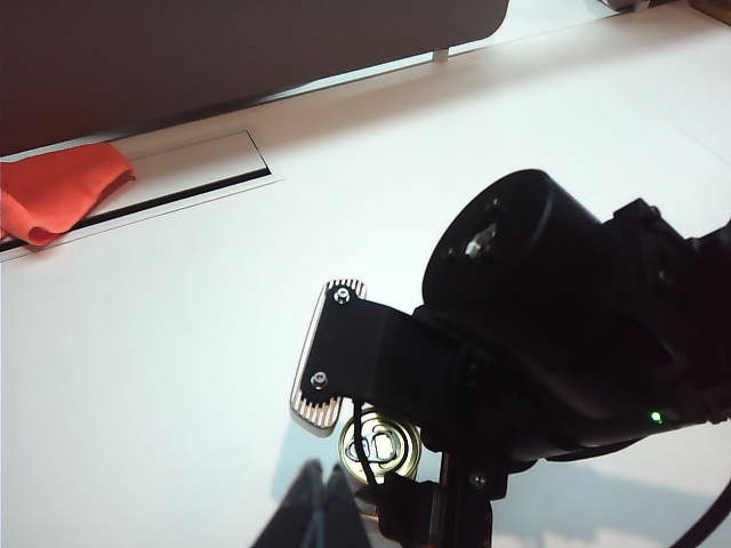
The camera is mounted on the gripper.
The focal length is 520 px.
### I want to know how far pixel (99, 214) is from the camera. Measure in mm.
569 millimetres.

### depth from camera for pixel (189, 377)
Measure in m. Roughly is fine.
0.45 metres.

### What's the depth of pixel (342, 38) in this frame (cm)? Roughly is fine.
66 centimetres.

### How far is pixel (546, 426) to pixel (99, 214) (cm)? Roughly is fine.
52 centimetres.

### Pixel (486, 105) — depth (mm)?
715 millimetres.

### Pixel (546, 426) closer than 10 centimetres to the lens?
No.

